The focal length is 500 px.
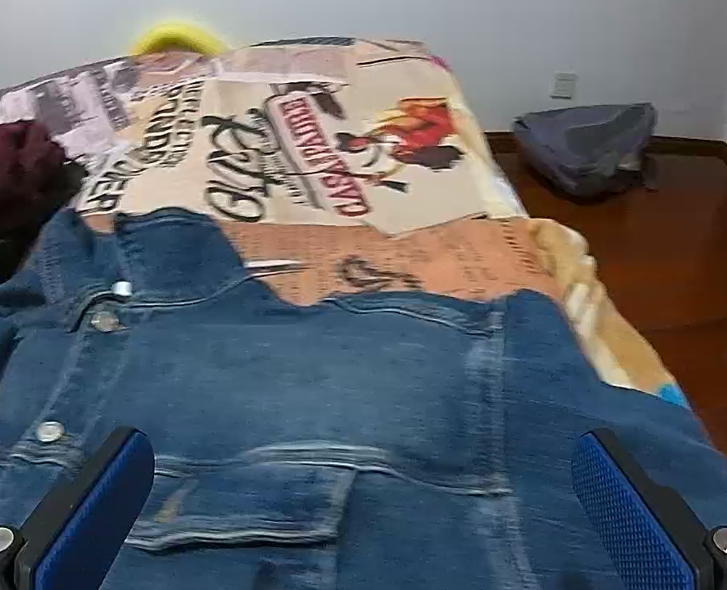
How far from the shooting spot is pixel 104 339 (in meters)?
0.316

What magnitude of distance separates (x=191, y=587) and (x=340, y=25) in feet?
4.869

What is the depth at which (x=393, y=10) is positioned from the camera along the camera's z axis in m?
1.307

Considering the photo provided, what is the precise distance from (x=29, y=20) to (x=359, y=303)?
1583 millimetres

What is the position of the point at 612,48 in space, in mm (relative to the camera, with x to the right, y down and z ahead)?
(859, -849, 1407)

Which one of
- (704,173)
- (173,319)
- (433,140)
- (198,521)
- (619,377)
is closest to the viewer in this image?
(198,521)

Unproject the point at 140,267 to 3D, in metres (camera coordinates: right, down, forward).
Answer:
(-0.168, -0.021, 0.351)

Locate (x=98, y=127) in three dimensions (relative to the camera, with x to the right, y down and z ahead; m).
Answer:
(-0.381, -0.242, 0.618)

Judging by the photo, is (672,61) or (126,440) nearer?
(126,440)

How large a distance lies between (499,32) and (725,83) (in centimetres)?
103.5

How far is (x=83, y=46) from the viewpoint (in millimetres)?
1234

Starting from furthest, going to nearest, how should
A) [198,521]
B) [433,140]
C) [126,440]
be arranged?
[433,140], [198,521], [126,440]

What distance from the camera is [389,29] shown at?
1.350m

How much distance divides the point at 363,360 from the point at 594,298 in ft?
0.650

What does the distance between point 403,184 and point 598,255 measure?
35.25 inches

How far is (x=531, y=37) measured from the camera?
1.383 metres

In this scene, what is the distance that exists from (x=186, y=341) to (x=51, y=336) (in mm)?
115

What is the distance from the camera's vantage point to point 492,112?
156.9cm

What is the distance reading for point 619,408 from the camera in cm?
22.9

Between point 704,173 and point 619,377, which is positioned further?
point 704,173

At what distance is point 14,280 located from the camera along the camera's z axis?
0.333 metres

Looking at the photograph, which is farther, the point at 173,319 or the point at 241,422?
the point at 173,319

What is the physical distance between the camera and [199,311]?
0.339 metres
